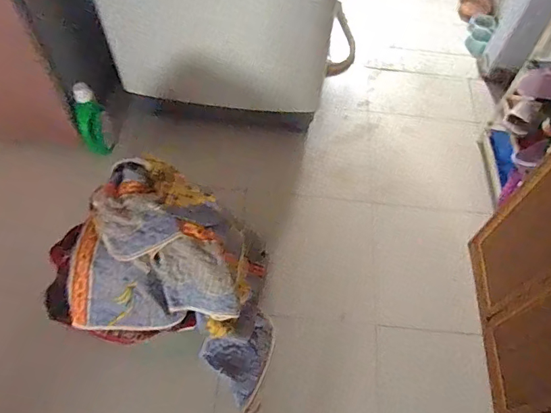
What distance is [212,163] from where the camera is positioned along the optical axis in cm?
206.0

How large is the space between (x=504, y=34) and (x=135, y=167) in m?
1.872

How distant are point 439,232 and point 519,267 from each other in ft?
1.292

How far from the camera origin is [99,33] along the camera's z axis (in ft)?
5.725

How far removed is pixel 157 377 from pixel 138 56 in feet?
4.170

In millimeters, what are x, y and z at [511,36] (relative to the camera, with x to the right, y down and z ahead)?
(1101, -792, 2043)

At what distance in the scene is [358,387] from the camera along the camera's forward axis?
1.503 metres

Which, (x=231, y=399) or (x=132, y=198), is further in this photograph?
(x=231, y=399)

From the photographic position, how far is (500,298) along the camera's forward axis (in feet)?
4.643

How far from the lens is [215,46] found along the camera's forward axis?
188.5 centimetres

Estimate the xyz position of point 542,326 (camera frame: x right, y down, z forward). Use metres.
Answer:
(0.743, 0.335, 1.191)

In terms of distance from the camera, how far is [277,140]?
2042mm

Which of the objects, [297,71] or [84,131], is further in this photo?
[297,71]

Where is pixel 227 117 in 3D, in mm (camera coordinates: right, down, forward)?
(-222, -412, 2041)

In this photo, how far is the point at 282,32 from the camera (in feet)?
6.041

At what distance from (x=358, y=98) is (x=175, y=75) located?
2.886 ft

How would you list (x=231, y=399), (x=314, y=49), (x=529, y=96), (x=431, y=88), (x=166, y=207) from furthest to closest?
(x=431, y=88) → (x=314, y=49) → (x=529, y=96) → (x=231, y=399) → (x=166, y=207)

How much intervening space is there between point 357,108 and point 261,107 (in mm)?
490

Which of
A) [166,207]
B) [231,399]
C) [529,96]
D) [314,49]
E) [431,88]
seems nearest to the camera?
[166,207]

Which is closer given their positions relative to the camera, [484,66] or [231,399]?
[231,399]

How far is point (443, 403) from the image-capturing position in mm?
1420

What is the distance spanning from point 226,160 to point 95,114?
59.3 cm

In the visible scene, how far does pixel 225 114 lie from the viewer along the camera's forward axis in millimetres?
2037
